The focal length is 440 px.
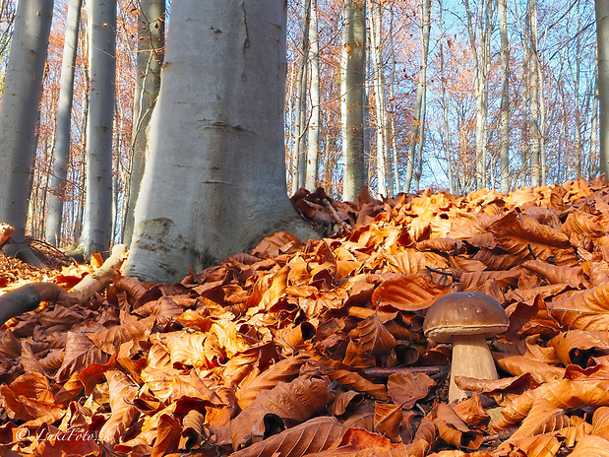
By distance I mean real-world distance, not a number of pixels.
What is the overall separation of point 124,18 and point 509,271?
1138 centimetres

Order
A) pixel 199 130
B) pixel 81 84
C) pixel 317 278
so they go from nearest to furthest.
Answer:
pixel 317 278 → pixel 199 130 → pixel 81 84

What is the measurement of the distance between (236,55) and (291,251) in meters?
1.31

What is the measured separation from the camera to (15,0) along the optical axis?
15089 millimetres

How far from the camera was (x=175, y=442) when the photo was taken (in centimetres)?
125

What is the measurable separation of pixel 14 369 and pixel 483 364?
74.8 inches

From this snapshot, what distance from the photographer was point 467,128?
22428 mm

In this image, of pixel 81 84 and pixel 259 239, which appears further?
pixel 81 84

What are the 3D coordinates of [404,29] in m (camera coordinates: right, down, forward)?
(4.62, -9.17, 20.29)

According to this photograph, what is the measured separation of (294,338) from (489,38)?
58.9 ft

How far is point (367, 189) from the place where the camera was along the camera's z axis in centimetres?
331

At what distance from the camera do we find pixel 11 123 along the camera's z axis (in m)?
5.03

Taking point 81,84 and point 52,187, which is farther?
point 81,84

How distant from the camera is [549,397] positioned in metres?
1.10

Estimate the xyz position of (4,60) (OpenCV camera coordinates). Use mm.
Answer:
(-9310, -5205, 13697)

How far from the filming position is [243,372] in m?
1.50

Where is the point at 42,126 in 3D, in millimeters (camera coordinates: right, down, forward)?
(-13523, -5263, 22811)

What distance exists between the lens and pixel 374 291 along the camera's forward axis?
5.24 feet

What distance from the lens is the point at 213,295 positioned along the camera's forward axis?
2.12 m

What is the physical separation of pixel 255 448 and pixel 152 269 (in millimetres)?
1736

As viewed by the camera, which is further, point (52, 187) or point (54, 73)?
point (54, 73)

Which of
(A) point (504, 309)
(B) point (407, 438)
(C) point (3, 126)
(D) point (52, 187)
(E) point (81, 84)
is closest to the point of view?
(B) point (407, 438)

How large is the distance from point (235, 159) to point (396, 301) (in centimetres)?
159
